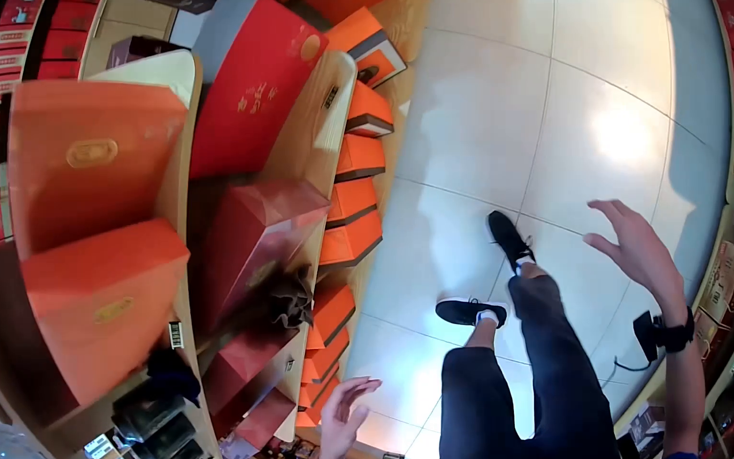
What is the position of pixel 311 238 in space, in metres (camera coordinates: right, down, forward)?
(-0.133, 0.021, 0.696)

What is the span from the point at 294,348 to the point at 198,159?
58.3 centimetres

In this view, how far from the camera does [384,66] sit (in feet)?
2.581

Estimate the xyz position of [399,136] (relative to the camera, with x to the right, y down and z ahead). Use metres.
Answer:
(0.109, -0.312, 0.949)

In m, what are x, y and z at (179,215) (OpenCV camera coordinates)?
(-0.249, -0.019, 0.334)

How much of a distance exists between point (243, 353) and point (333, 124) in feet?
1.818

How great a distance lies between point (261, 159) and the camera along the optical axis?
0.676 m

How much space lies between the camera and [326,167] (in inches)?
25.31

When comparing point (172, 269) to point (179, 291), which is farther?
point (179, 291)

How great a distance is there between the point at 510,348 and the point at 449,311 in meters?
0.311

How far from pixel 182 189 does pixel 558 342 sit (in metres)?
0.619

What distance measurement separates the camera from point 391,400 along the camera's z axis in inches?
50.53

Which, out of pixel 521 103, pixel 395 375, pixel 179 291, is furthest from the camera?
pixel 395 375

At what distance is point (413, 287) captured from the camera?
1117 mm

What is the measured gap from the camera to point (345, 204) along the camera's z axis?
0.773 metres

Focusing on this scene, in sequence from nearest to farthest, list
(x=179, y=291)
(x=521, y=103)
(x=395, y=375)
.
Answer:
(x=179, y=291), (x=521, y=103), (x=395, y=375)

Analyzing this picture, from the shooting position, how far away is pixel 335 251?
2.472ft

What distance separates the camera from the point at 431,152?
0.977 meters

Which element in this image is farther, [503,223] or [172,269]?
[503,223]

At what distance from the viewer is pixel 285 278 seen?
0.680m

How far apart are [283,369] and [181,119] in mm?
791

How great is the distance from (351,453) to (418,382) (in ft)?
2.771

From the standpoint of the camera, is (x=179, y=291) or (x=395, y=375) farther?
(x=395, y=375)
